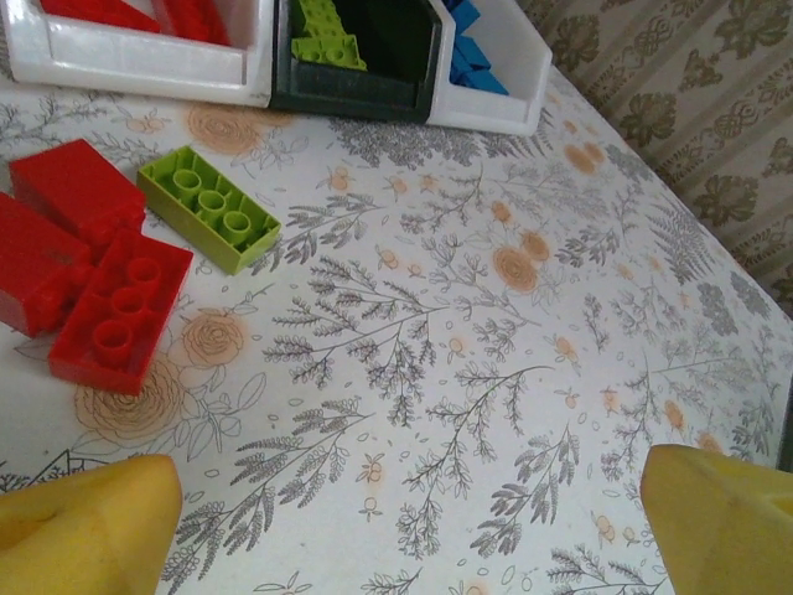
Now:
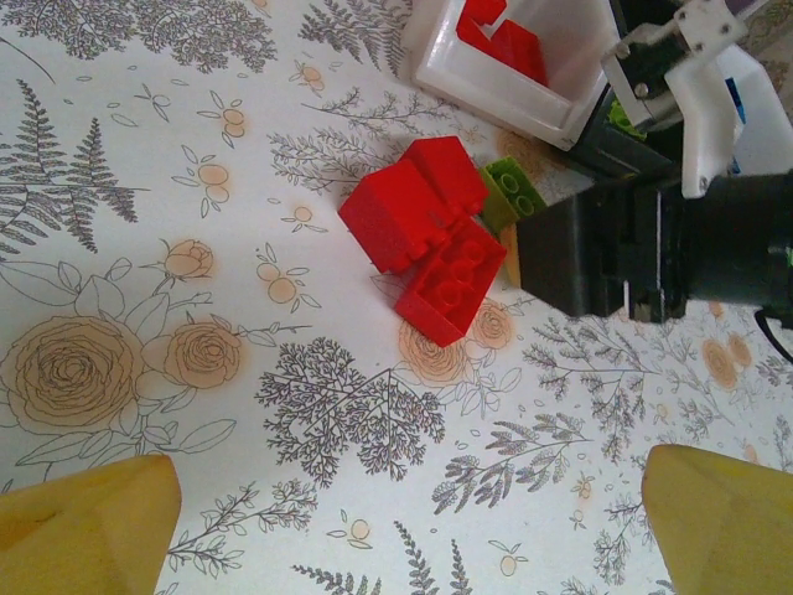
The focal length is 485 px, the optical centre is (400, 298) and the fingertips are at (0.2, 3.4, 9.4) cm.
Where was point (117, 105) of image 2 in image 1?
out of view
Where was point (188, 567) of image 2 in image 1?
out of view
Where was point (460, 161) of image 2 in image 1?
[91, 169]
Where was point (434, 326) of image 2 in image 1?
[105, 380]
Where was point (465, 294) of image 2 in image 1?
[139, 326]
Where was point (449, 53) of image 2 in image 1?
[40, 38]
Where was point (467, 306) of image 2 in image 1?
[145, 339]
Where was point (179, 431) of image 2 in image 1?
out of view
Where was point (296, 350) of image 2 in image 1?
out of view
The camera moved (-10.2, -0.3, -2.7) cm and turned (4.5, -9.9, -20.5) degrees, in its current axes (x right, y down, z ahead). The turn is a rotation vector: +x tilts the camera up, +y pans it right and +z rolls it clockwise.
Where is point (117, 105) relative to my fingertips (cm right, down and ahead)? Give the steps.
In image 1: out of view, so can't triangulate
Depth ~ 20.5 cm
Right of the camera ~ -12.2 cm
Down from the camera ~ -8.2 cm
From the fingertips = (right, down, depth) - fingertips = (-12.2, -8.2, 20.5) - (0.2, 3.4, 9.4) = (-12.4, -11.6, 11.1) cm
Between the fingers? no
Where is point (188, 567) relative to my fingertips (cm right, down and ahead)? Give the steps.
In image 1: out of view, so can't triangulate
Depth ~ 15.5 cm
Right of the camera ~ -6.9 cm
Down from the camera ~ 8.7 cm
From the fingertips = (right, down, depth) - fingertips = (-6.9, 8.7, 15.5) - (0.2, 3.4, 9.4) = (-7.1, 5.3, 6.1) cm
Between the fingers? no
